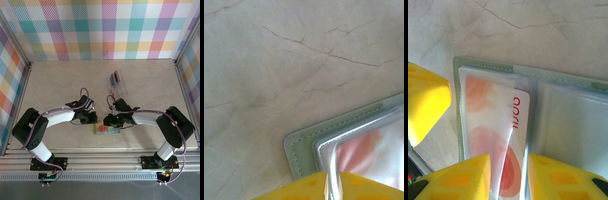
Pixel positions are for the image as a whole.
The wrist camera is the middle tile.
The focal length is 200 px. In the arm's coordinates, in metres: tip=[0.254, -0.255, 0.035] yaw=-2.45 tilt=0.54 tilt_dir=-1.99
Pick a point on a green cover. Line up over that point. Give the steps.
Green cover: at (299, 146)
Going straight down, the gripper lands at: (322, 170)
Error right in the image ≈ -0.010 m
Error up in the image ≈ 0.013 m
Image right, in the arm's axes = (cos(yaw), sin(yaw)) = (cos(-2.45), sin(-2.45)) = (-0.770, -0.638)
Image up, in the arm's axes = (-sin(yaw), cos(yaw)) = (0.638, -0.770)
Move = error right × image right + error up × image up = -0.010 × (-0.770, -0.638) + 0.013 × (0.638, -0.770) = (0.016, -0.004) m
New position = tip + move = (0.254, -0.255) + (0.016, -0.004) = (0.270, -0.259) m
Length of the move = √(0.016² + (-0.004)²) = 0.016 m
Lined up to begin with (within 0.02 m)? 0.016 < 0.02, so yes
